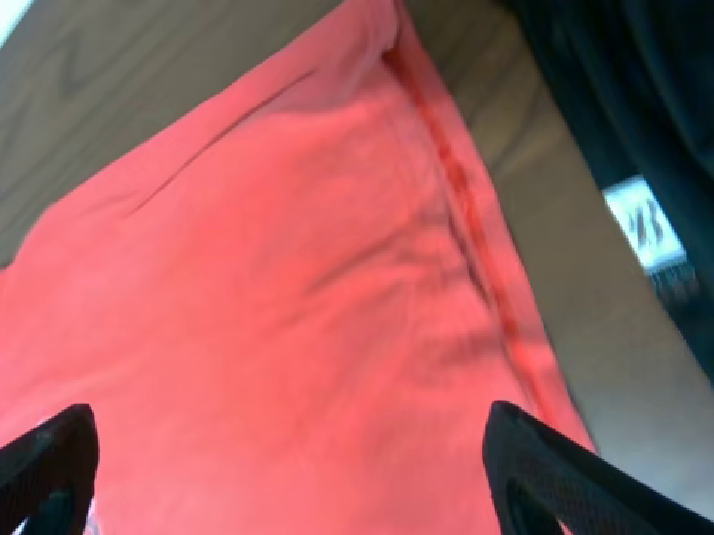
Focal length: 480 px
Lining the jaws up with the small white tag requires a translation of 6.1 inches right and 0.1 inches up.
Measured sideways from the fingers, the position of the black garment at (653, 66) is 6.0 inches right.
Relative to the gripper, the orange-red garment at (264, 294) is on the left.
For the fingertips to be even with the black garment at (653, 66), the arm must advance 5.8 inches.
